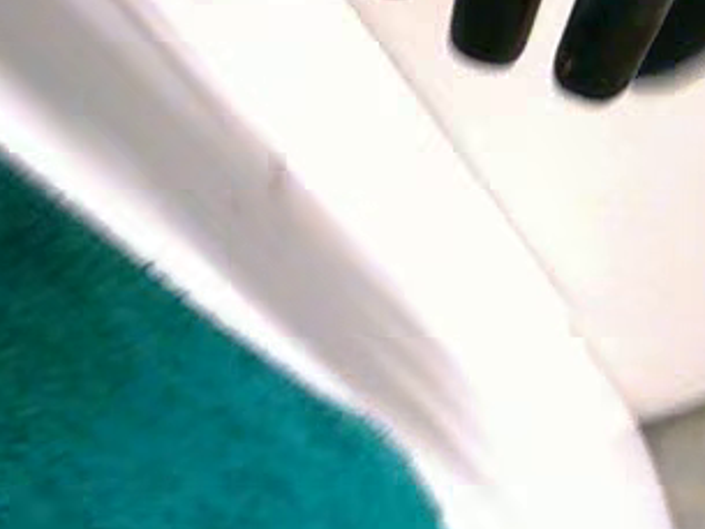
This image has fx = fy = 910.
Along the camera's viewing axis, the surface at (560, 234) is 0.737 m out.
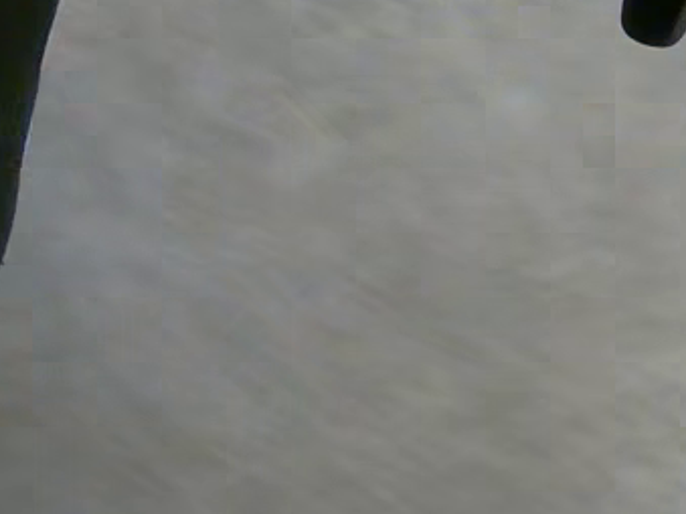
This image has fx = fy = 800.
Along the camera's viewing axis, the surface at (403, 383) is 0.741 m out.
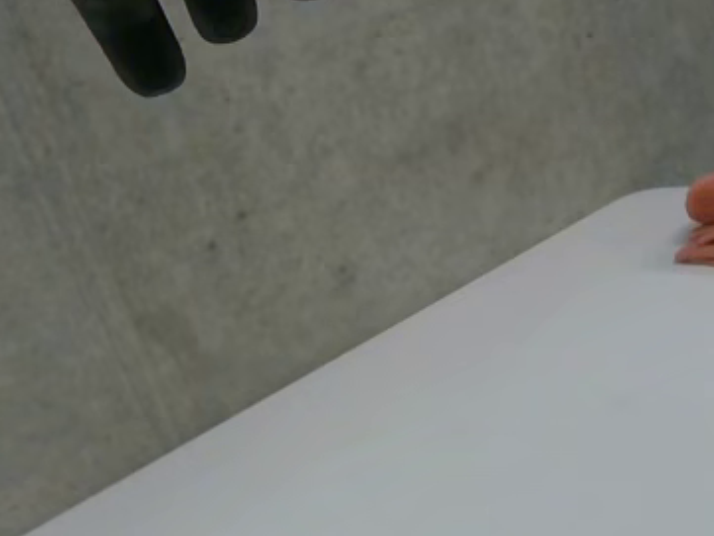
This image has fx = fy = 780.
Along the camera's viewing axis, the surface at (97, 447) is 0.684 m out.
